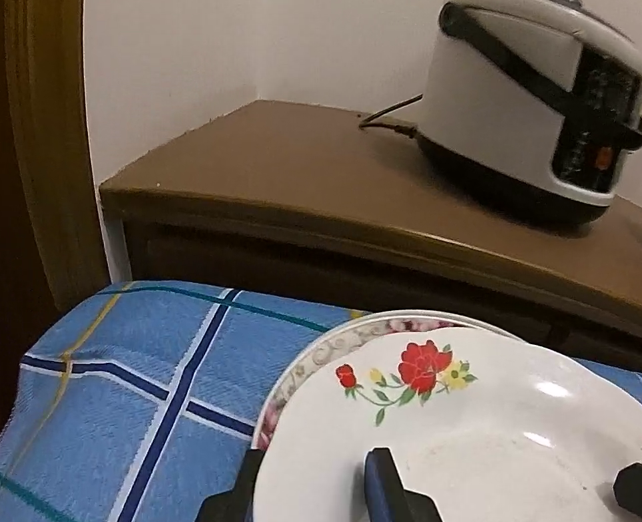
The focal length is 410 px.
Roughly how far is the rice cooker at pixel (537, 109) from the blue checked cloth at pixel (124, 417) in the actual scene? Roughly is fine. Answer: 33 cm
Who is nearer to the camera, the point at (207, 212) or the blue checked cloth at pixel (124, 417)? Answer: The blue checked cloth at pixel (124, 417)
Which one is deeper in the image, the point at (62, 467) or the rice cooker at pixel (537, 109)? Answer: The rice cooker at pixel (537, 109)
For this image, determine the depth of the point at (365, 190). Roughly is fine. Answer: 32 cm
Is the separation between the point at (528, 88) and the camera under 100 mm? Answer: No
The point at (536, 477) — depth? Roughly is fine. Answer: 13 cm
